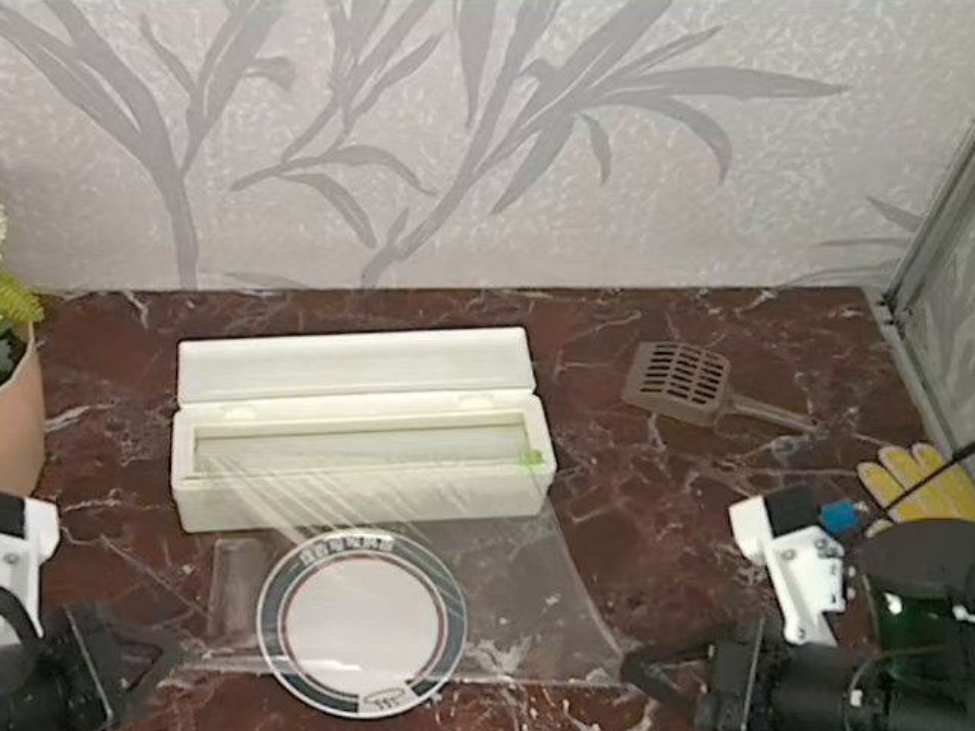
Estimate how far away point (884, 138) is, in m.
1.129
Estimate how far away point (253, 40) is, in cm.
103.9
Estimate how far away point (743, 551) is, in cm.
62.8
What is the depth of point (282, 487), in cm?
93.1
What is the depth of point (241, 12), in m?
1.017
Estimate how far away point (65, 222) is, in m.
1.202
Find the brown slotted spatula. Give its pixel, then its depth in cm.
(661, 375), 114.7 cm
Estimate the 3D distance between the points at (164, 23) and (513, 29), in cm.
32.2
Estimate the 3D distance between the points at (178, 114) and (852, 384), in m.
0.747
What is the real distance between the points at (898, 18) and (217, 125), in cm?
64.4
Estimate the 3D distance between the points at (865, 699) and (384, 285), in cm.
79.1
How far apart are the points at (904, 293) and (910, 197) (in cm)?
12.3
